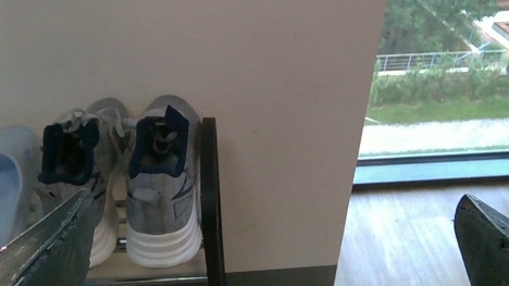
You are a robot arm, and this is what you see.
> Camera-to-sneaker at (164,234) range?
Around 19 inches
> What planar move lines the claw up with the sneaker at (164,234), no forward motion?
4 inches left / 12 inches down
